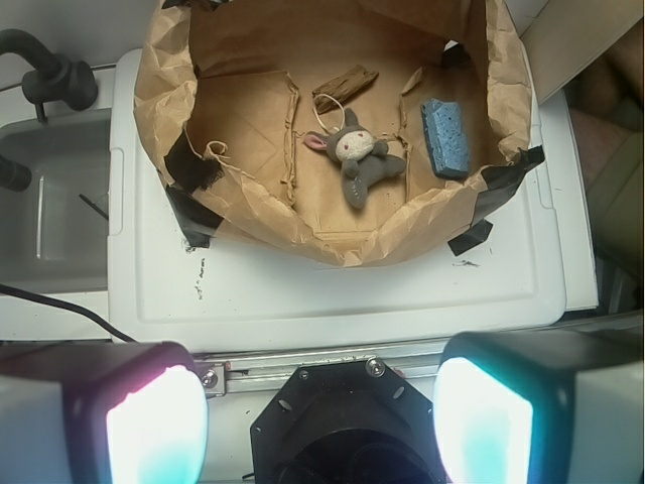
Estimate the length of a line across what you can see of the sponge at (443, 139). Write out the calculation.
Actual size: about 3.2 cm
Endpoints: (426, 143), (465, 135)
Size in the image = sqrt((465 - 426)^2 + (143 - 135)^2) = 40 px
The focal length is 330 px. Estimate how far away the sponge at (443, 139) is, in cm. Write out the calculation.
Depth = focal length * actual size / size in the image = 330 * 3.2 / 40 = 26.4 cm
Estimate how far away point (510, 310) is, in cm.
27.3
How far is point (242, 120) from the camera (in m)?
0.277
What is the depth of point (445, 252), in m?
0.277
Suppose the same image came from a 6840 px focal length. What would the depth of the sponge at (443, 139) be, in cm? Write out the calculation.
Depth = focal length * actual size / size in the image = 6840 * 3.2 / 40 = 547.2 cm
